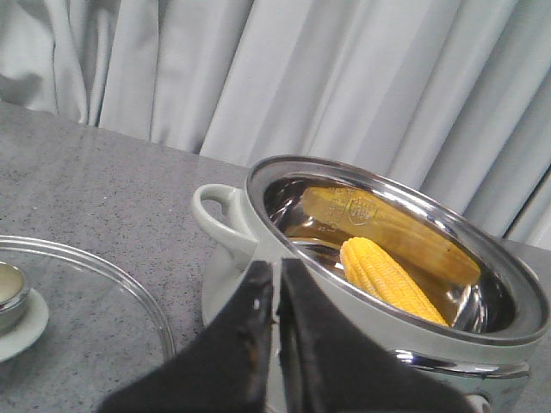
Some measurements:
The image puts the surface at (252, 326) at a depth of 0.076 meters.
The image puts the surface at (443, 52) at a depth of 0.681 meters.
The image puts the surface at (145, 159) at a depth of 0.630 meters.
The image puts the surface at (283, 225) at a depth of 0.396 meters.
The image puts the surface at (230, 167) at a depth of 0.712 meters.
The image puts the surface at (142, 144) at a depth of 0.675 meters.
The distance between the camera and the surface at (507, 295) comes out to 0.331 meters.
